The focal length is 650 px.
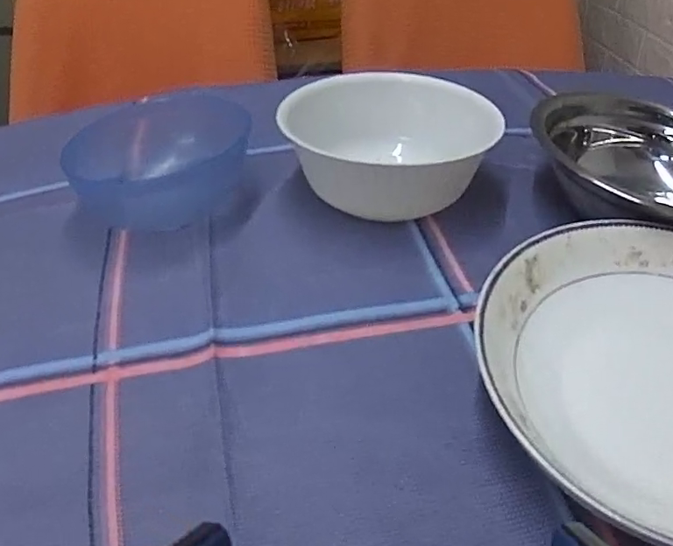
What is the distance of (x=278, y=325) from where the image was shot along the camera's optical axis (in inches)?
10.70

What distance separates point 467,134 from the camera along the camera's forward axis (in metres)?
0.35

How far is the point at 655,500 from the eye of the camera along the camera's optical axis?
7.62 inches

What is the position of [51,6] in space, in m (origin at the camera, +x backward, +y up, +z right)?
(-0.779, 0.373, -0.393)

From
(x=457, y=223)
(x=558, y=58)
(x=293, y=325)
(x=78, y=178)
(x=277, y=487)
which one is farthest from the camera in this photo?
(x=558, y=58)

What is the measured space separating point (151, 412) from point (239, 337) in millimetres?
50

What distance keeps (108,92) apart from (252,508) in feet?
2.52

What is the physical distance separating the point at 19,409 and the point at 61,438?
0.03 m

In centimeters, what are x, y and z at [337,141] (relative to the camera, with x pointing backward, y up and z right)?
(-36.6, 7.5, 0.0)

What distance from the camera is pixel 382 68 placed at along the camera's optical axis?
0.90 metres

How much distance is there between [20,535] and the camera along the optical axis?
0.630 feet

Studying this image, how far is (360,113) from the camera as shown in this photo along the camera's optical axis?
37.0 cm

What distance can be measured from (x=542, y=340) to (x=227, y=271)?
0.14 metres

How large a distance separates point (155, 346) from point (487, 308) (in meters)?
0.14

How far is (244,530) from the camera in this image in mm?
195

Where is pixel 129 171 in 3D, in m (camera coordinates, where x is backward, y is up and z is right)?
(-0.364, 0.061, -0.120)

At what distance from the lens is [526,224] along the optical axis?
0.33m

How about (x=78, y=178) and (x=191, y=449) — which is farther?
(x=78, y=178)

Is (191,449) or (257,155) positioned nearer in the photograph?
(191,449)

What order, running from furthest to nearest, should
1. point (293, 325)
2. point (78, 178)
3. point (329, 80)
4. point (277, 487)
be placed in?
1. point (329, 80)
2. point (78, 178)
3. point (293, 325)
4. point (277, 487)

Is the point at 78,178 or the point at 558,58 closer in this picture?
the point at 78,178

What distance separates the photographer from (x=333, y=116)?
36.4 cm

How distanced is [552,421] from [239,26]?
0.73m
